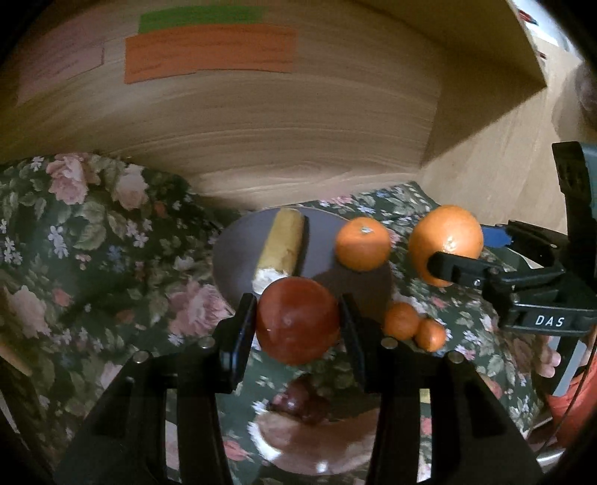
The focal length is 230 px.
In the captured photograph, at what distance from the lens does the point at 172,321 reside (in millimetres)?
177

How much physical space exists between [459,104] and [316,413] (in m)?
0.504

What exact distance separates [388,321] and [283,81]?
29.1 centimetres

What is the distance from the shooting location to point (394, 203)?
15.00 inches

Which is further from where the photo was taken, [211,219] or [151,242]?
[211,219]

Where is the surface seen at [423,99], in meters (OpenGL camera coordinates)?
(0.234, 0.264, -0.321)

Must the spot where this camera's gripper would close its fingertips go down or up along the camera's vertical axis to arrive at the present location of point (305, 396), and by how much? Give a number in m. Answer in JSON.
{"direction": "down", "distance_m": 0.081}

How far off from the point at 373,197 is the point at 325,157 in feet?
0.395

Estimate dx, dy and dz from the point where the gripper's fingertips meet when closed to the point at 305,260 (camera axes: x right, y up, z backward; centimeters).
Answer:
(0.9, 1.2, -12.6)

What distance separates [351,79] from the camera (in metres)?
0.262

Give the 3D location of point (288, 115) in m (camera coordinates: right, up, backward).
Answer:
(-0.012, 0.164, -0.270)

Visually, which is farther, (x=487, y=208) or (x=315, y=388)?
(x=487, y=208)

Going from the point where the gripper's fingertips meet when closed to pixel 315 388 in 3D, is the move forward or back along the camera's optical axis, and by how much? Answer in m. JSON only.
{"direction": "forward", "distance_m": 0.025}

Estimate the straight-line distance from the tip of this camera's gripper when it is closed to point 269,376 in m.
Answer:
0.082

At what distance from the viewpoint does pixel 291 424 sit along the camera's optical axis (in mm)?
121

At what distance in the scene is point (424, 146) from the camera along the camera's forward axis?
0.398 metres

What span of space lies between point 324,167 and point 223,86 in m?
0.196

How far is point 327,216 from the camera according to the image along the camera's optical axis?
0.305m

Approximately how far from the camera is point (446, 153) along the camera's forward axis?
360mm

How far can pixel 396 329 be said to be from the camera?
17.8 cm

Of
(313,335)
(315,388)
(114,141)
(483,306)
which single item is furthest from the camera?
(483,306)

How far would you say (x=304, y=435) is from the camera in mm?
113

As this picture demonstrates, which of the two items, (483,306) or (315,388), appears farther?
(483,306)

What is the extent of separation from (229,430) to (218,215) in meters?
0.254

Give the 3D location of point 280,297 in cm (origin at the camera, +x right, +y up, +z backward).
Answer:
(-0.9, -2.8, -11.0)

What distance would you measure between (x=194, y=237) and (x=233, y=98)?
172 millimetres

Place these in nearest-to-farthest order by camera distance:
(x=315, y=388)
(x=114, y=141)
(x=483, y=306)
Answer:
1. (x=315, y=388)
2. (x=114, y=141)
3. (x=483, y=306)
